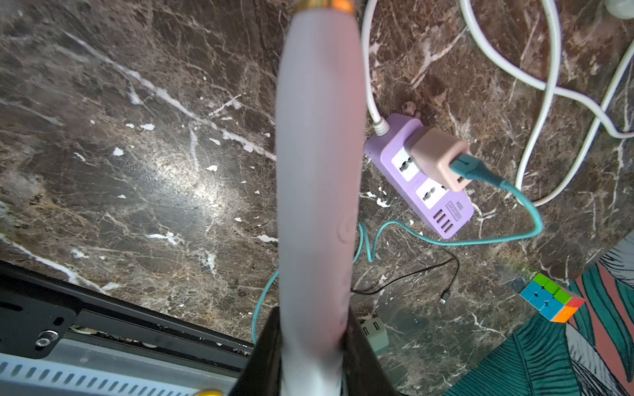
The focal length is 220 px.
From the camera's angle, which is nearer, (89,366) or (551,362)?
(89,366)

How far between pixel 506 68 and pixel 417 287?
0.292 metres

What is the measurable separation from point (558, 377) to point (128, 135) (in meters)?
0.873

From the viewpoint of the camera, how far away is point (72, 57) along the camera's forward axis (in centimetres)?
14.9

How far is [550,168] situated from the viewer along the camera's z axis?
1.065ft

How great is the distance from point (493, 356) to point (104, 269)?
0.827 m

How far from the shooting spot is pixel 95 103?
161 mm

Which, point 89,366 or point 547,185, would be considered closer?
point 89,366

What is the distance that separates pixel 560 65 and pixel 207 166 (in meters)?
0.404

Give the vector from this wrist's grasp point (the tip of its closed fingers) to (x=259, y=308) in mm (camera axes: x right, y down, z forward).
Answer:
(-65, 86, 185)

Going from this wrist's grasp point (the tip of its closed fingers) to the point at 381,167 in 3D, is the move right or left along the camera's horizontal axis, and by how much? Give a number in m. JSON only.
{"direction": "right", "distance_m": 0.071}

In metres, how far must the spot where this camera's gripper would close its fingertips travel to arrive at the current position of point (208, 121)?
0.162

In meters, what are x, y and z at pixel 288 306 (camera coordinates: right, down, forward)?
(-0.006, 0.030, 0.063)

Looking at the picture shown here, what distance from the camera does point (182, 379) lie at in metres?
0.291

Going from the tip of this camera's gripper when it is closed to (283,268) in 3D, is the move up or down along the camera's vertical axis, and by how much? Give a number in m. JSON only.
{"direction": "up", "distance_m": 0.031}

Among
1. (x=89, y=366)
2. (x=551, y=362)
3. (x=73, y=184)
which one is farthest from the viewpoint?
(x=551, y=362)

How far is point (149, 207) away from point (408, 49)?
0.890 ft

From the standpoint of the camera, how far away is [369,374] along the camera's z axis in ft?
0.199

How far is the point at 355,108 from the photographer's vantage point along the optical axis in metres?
0.049

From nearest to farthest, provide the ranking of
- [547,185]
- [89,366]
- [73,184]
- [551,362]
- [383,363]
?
[73,184]
[89,366]
[547,185]
[383,363]
[551,362]

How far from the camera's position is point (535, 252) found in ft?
1.334

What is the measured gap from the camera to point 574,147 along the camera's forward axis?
31.9cm

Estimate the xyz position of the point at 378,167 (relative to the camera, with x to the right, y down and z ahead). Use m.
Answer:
(0.072, -0.025, 0.238)

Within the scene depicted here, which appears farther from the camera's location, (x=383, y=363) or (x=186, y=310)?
(x=383, y=363)

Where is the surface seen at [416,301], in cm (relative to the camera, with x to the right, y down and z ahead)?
(17.4, 17.0, 36.6)

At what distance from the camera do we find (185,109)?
0.177m

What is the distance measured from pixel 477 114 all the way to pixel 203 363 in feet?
1.460
